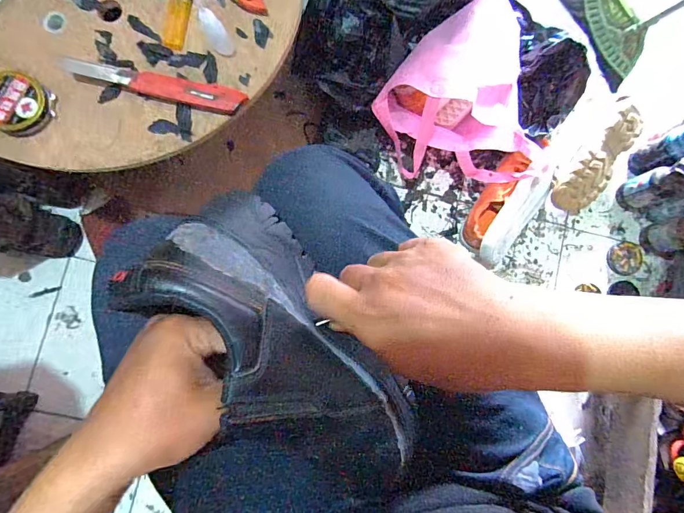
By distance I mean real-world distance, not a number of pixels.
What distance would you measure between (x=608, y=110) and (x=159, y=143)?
0.851m

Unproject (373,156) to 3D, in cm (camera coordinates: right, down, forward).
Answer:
(7.3, -21.8, 85.9)

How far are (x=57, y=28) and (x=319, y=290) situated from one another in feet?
1.782

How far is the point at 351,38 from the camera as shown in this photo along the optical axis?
749mm

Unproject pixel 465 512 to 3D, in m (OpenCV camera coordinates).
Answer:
(0.105, 0.215, 0.323)

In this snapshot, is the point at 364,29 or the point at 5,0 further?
the point at 364,29

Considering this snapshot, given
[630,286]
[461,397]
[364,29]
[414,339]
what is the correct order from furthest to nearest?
[630,286] > [364,29] > [461,397] > [414,339]

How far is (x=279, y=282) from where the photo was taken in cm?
28.3

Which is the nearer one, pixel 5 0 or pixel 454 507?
pixel 454 507

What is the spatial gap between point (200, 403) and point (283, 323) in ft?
0.230

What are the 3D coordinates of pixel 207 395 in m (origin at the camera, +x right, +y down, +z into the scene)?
(-0.085, 0.090, 0.267)

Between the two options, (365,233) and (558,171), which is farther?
(558,171)

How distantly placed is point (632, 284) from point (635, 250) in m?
0.086

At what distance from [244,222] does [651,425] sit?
2.277ft

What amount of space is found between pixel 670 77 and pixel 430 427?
112.3 cm

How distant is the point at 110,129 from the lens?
0.529 meters

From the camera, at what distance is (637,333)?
52.0 centimetres

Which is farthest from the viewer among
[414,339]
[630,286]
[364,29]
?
[630,286]

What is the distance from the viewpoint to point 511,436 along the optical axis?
345 millimetres

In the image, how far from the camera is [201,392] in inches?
10.41

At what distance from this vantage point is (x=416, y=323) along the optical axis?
0.226 meters

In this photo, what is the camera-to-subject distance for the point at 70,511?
0.232 m

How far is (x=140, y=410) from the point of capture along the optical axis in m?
0.246
